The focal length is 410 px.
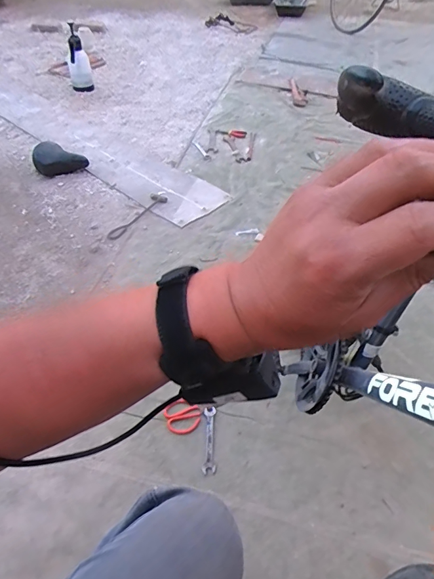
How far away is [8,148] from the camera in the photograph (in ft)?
6.92

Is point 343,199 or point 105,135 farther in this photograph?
point 105,135

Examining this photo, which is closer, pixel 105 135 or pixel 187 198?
pixel 187 198

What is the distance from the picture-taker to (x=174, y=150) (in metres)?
2.01

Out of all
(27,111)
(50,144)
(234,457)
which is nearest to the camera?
(234,457)

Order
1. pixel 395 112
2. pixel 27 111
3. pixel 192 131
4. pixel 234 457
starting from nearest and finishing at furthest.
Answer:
pixel 395 112 → pixel 234 457 → pixel 192 131 → pixel 27 111

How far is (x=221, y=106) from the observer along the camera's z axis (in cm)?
219.5

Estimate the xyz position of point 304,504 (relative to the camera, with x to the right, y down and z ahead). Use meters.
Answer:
(0.190, 0.466, 0.891)

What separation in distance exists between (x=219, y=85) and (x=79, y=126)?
0.83m

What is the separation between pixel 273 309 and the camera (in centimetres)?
22.5

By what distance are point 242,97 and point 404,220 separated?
2.32 m

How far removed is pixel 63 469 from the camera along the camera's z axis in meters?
0.95

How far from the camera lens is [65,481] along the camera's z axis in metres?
0.92

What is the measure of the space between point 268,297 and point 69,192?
5.809 feet

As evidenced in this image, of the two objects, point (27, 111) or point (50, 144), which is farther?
point (27, 111)

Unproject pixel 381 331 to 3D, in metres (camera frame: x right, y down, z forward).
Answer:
(0.294, 0.074, 0.732)

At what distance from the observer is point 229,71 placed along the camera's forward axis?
8.308 feet

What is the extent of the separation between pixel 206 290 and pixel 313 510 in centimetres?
81.5

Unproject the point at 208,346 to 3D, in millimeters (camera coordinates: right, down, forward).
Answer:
(-5, 35, 251)

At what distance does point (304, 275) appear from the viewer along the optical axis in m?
0.20

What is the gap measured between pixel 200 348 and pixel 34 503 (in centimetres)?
85.0

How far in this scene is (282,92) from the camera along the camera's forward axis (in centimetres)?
236.1

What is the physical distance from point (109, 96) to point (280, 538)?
7.700ft
